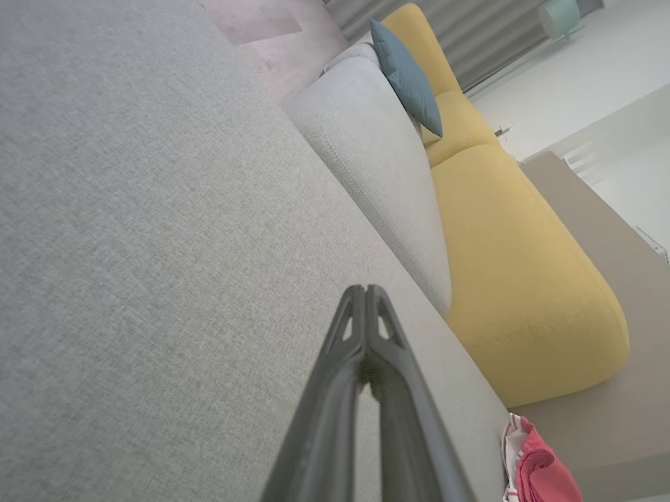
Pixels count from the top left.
Operator: Estimate how far from the lens the spot at pixel <240, 307> is. Use inches. Round it. Leave out the unit.
Robot: 8
Operator: what depth is the spot at pixel <34, 91> at
Use inches. Round it. Leave out the unit.
Robot: 7
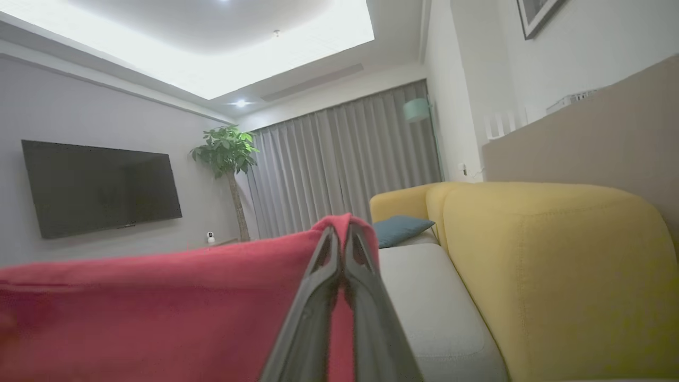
Operator: Estimate how far from the lens the spot at pixel <488, 132> is. Use inches. Round it. Leave out the unit.
Robot: 65
Operator: what depth is the spot at pixel <499, 291> at
Use inches. Round it. Leave out the unit.
Robot: 23
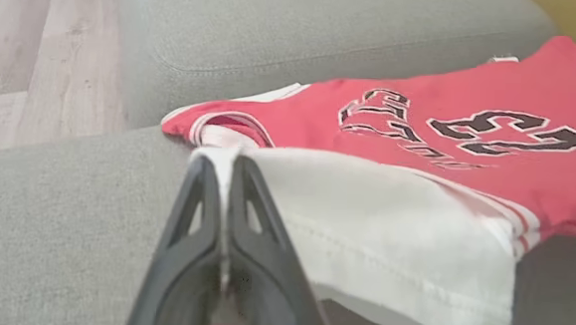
Operator: Estimate how far from the lens the spot at pixel <137, 55> is. Use inches. Round it. Leave out the unit.
Robot: 24
Operator: what depth is the spot at pixel <131, 112> at
Use inches. Round it. Leave out the unit.
Robot: 24
